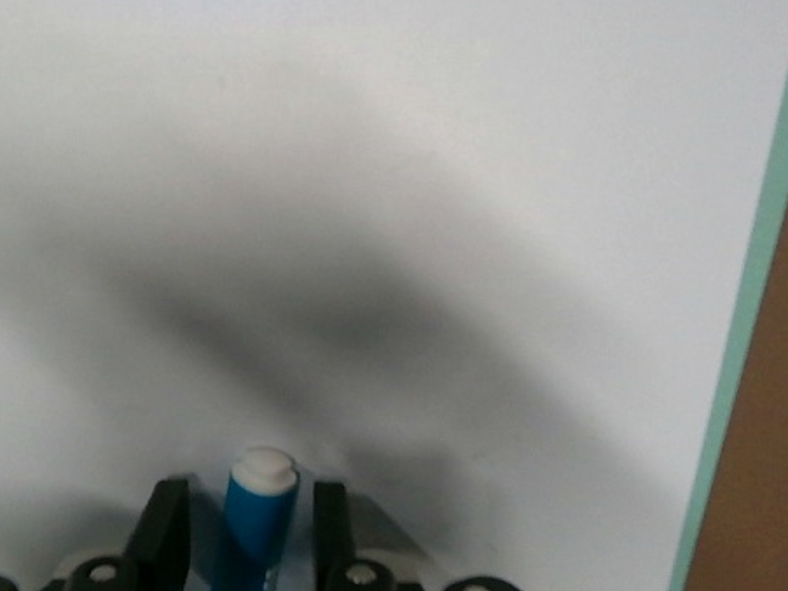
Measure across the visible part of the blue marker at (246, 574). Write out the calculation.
Actual span ≈ 1.5 cm
Edges: (213, 569), (275, 580)
Span in the image = √((275 - 213)² + (580 - 569)²) = 63 px
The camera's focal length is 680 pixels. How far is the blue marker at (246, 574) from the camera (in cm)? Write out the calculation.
Distance = focal length × actual span / span in the image = 680 × 1.5 / 63 = 16.2 cm
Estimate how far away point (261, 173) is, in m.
0.15
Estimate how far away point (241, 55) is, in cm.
15.1
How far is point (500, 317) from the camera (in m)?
0.16
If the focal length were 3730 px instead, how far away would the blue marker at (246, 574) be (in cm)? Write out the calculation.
Distance = focal length × actual span / span in the image = 3730 × 1.5 / 63 = 88.8 cm
